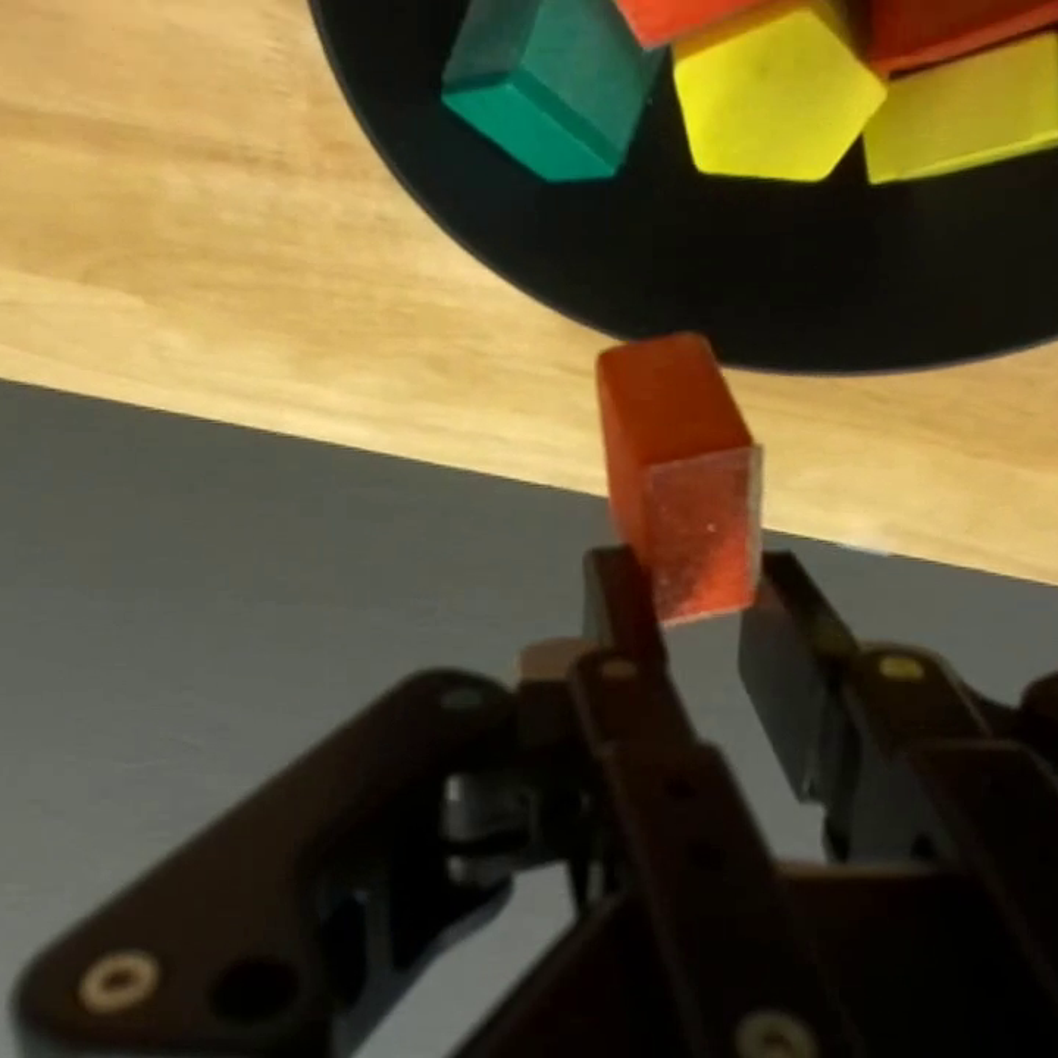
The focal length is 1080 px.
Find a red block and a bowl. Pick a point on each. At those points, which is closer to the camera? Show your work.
Red block: pixel (678, 398), depth ≈ 15.1 cm
Bowl: pixel (819, 301), depth ≈ 23.9 cm
Depths: 15.1 < 23.9
Closer: red block
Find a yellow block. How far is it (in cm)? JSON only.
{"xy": [776, 97], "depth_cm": 20.4}
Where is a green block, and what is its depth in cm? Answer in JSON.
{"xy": [551, 88], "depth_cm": 20.2}
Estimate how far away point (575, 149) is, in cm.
21.5
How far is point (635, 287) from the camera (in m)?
0.240
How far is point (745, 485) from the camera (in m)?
0.147
